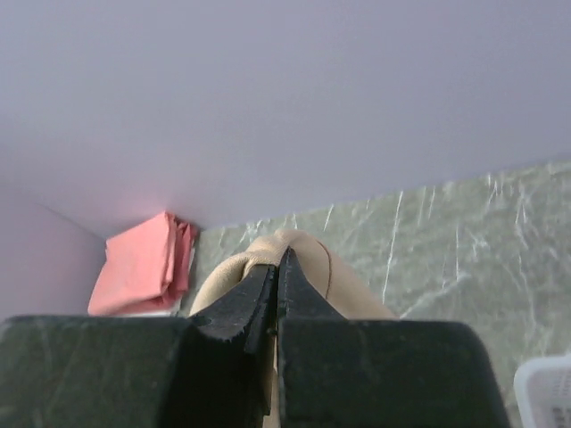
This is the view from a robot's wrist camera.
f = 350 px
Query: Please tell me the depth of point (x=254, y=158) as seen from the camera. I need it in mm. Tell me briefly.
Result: Roughly 651mm from the viewpoint.
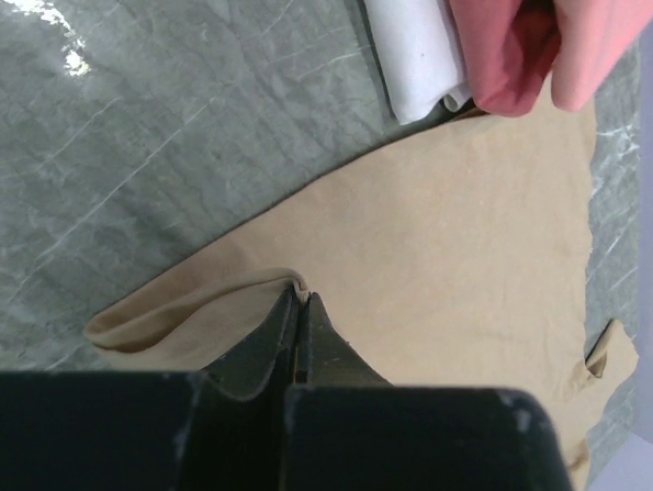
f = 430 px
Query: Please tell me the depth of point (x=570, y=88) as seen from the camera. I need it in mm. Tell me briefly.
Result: Roughly 185mm from the viewpoint.
